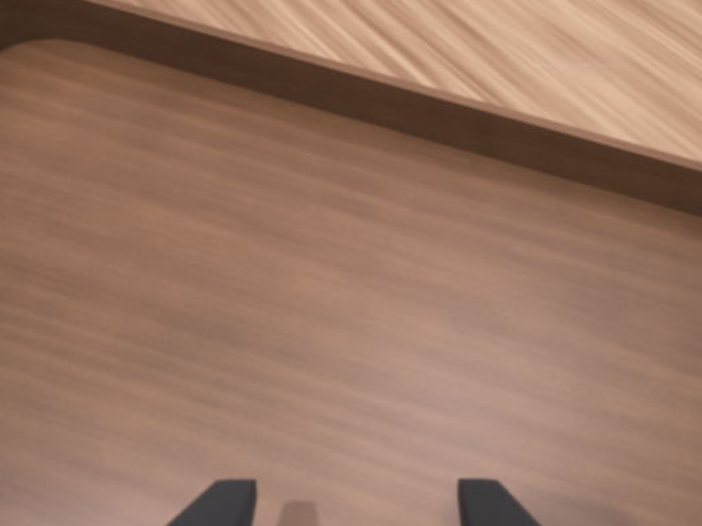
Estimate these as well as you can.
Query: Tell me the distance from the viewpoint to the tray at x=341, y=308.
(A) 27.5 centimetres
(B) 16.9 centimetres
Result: (B) 16.9 centimetres
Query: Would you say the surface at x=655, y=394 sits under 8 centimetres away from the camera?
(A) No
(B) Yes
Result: (A) No
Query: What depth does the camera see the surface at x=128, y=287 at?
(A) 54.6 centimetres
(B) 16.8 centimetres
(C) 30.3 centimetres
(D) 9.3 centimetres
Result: (B) 16.8 centimetres
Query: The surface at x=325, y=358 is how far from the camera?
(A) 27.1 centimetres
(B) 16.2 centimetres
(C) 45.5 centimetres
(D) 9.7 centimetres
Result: (B) 16.2 centimetres
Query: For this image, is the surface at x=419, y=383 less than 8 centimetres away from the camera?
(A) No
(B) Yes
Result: (A) No
